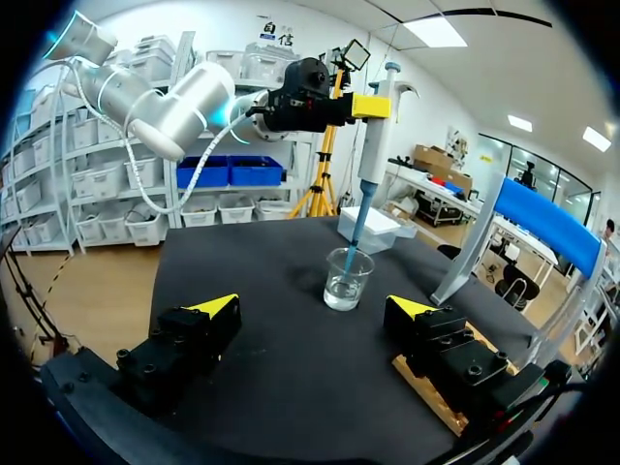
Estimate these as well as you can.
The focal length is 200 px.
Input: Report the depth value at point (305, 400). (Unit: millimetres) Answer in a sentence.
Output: Looking through the camera, point (305, 400) is about 164 mm away.
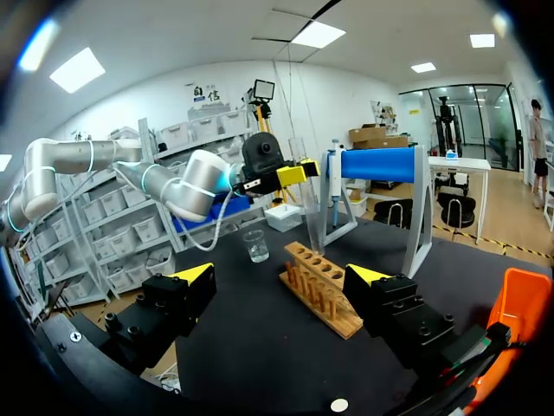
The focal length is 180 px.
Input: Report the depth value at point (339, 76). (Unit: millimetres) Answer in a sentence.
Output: Looking through the camera, point (339, 76) is about 3026 mm away.
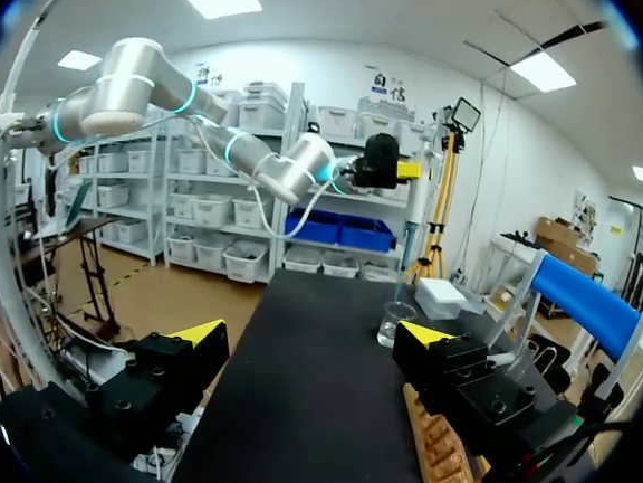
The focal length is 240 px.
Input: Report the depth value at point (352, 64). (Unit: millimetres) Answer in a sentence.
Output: Looking through the camera, point (352, 64) is about 1938 mm away.
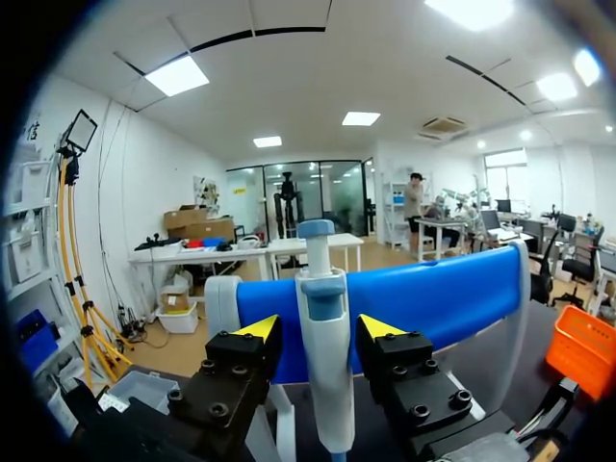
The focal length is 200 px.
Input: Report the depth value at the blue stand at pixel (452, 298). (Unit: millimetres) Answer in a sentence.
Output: Looking through the camera, the blue stand at pixel (452, 298) is about 122 mm away.
